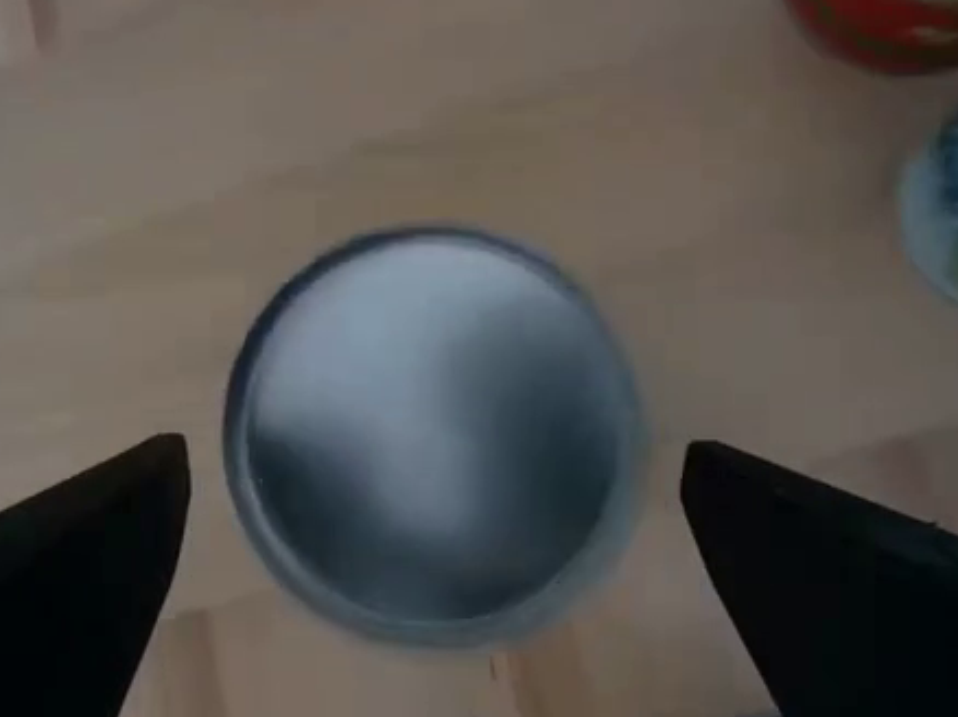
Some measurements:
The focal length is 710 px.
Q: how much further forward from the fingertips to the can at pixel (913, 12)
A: about 7.5cm
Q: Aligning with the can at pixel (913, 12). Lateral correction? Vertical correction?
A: 10.5cm to the right / 7.4cm up
